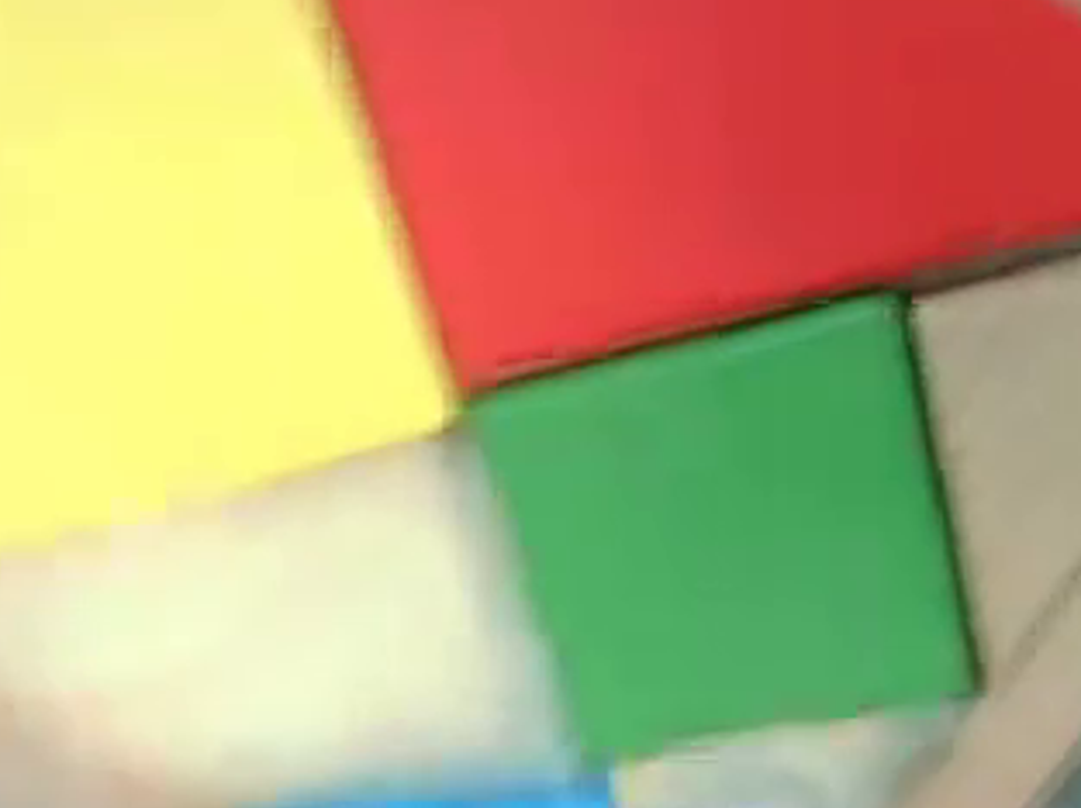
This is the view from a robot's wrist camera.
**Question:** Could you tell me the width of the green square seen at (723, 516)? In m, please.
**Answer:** 0.036 m.

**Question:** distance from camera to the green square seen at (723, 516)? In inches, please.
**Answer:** 5.1 in.

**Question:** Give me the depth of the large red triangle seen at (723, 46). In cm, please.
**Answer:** 11.7 cm.

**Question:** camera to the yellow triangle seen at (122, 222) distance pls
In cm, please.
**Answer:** 12.6 cm.

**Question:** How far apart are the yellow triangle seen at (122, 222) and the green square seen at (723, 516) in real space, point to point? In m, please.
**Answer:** 0.055 m.

